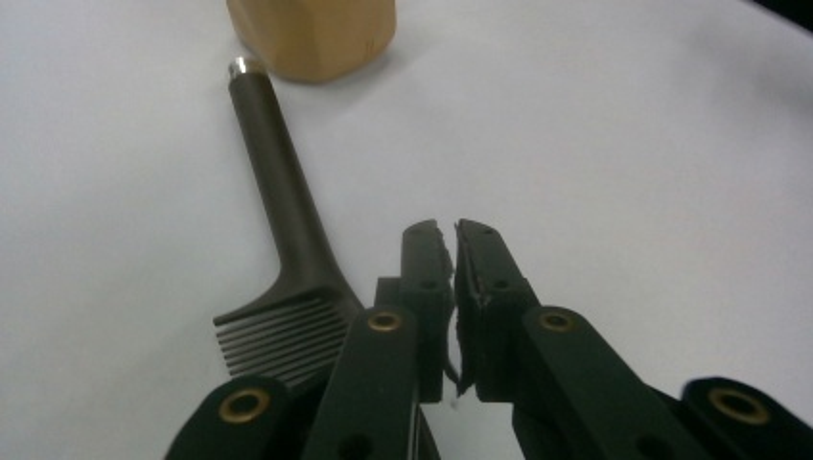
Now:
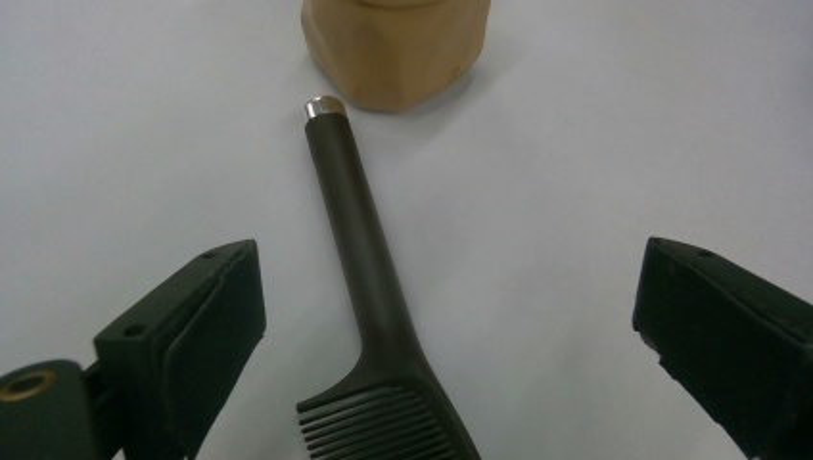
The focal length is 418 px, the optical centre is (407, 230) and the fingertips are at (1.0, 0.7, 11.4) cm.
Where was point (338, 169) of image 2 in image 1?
[259, 117]
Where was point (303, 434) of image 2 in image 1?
[220, 345]
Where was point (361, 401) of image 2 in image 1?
[277, 314]
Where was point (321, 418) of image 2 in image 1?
[238, 330]
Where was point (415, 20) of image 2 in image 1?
out of view
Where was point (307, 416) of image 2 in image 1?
[224, 329]
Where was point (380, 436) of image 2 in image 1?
[296, 344]
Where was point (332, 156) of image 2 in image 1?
[253, 106]
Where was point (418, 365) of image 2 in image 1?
[333, 277]
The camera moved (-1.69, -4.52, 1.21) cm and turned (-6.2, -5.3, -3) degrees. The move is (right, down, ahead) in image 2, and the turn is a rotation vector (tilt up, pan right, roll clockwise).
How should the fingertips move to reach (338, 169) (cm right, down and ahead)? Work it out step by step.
Match in image 1: (259, 117)
Lens distortion: small
Without the rotation = (259, 117) rotated by (6.2, 5.3, 3) degrees = (304, 64)
Disparity in y = 64 - 169 = -105 px
Pixels from centre = 64 - 230 = -166 px
Depth = (focal length * move down - pixels from centre * move ahead) / disparity = (418 * (-4.52) - (-166) * 1.21) / (-105) = (-1889.36 - (-200.86)) / (-105) = -1688.5 / (-105) = 16.1 cm
Right of the camera = (x - centre x) * depth / focal length = (338 - 407) * 16.1 / 418 = -2.7 cm
Down from the camera = (y - centre y) * depth / focal length = (169 - 230) * 16.1 / 418 = -2.3 cm
From the fingertips = (right, down, depth) - fingertips = (-2.7, -2.3, 16.1) - (1.0, 0.7, 11.4) = (-3.7, -3.0, 4.7) cm
Between the fingers? no
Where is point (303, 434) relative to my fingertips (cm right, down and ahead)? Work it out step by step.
Match in image 1: (220, 345)
Lens distortion: small
Without the rotation = (220, 345) rotated by (6.2, 5.3, 3) degrees = (264, 286)
Disparity in y = 286 - 434 = -148 px
Pixels from centre = 286 - 230 = 56 px
Depth = (focal length * move down - pixels from centre * move ahead) / disparity = (418 * (-4.52) - 56 * 1.21) / (-148) = (-1889.36 - 67.76) / (-148) = -1957.12 / (-148) = 13.2 cm
Right of the camera = (x - centre x) * depth / focal length = (303 - 407) * 13.2 / 418 = -3.3 cm
Down from the camera = (y - centre y) * depth / focal length = (434 - 230) * 13.2 / 418 = 6.4 cm
From the fingertips = (right, down, depth) - fingertips = (-3.3, 6.4, 13.2) - (1.0, 0.7, 11.4) = (-4.3, 5.7, 1.8) cm
Between the fingers? no
